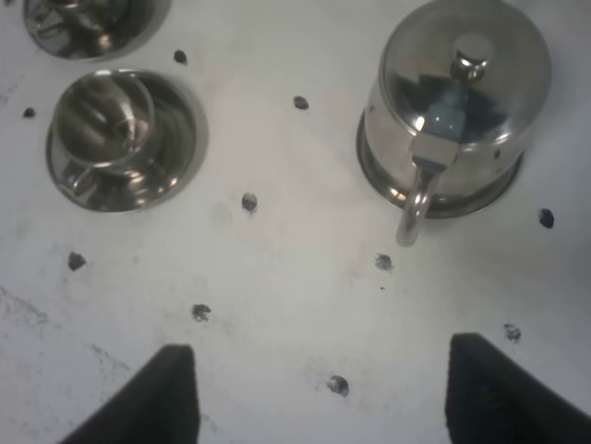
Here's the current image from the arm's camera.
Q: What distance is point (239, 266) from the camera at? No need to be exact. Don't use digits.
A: three hundred twenty-seven millimetres
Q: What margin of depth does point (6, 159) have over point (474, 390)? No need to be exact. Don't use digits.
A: two hundred fifty-four millimetres
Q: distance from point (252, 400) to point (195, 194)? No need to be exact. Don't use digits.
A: one hundred twenty-four millimetres
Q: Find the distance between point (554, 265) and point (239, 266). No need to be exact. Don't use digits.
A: one hundred seventy-five millimetres
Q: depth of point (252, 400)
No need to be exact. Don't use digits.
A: three hundred eight millimetres
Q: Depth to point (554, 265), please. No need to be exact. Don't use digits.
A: three hundred ten millimetres
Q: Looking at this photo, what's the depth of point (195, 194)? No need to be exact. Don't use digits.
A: three hundred forty-one millimetres
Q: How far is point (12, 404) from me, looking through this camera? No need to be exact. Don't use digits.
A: three hundred twenty-one millimetres
